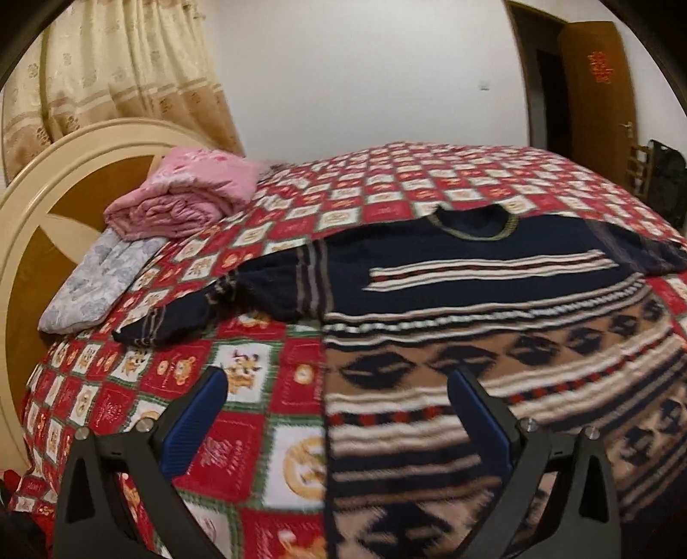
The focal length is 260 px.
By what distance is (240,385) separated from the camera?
0.779 ft

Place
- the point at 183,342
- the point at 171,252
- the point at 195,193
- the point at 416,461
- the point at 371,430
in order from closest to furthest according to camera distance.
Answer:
the point at 416,461, the point at 371,430, the point at 183,342, the point at 171,252, the point at 195,193

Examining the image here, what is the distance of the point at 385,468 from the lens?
144 mm

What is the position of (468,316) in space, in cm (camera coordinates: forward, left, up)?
(23.9, -13.3, -2.3)

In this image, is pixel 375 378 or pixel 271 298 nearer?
pixel 375 378

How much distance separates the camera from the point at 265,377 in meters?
0.24

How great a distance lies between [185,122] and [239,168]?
2.273 ft

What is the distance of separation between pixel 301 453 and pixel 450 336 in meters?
0.16

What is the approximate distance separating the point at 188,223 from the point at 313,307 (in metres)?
0.59

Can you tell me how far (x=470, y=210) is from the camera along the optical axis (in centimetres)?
40.7

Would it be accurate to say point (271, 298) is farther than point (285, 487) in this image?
Yes

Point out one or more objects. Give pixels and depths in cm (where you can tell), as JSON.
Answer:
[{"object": "cream headboard", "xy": [39, 207]}, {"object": "black bag", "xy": [666, 176]}, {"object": "navy sweater", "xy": [494, 275], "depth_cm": 28.0}, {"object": "grey pillow", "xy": [99, 280]}, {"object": "folded pink quilt", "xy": [189, 198], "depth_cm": 64.9}, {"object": "red checked bedspread", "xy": [266, 374], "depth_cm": 24.4}]

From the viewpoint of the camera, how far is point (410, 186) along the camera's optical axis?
23.95 inches

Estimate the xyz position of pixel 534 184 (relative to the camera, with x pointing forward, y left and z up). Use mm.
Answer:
(516, -541, 296)

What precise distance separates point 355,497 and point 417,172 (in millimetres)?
794

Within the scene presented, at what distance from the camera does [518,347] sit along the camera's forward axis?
0.20m

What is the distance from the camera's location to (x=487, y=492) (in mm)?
111

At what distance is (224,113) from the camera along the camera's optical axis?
129.3 centimetres
